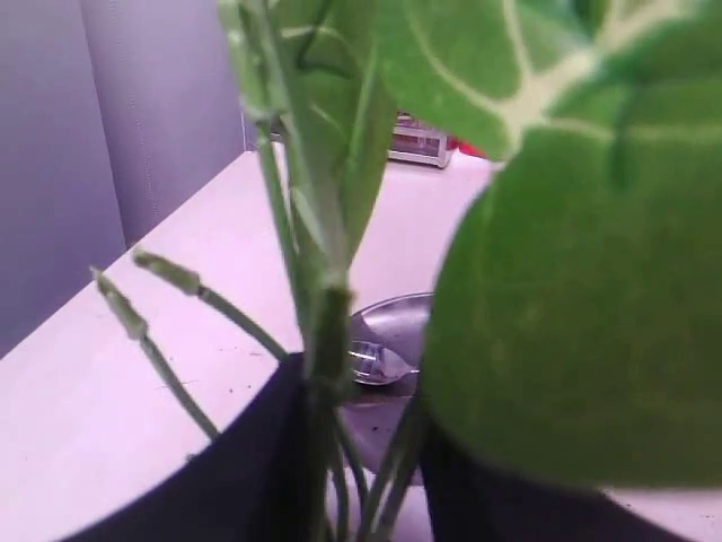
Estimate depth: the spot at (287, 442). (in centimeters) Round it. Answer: about 8cm
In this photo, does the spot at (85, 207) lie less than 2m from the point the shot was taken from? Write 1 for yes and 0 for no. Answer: 1
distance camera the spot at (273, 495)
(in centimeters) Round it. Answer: about 7cm
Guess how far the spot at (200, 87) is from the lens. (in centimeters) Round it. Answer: about 134cm
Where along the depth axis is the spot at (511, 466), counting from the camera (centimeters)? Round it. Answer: about 7cm
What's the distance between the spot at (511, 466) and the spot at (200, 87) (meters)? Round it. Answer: about 1.39m
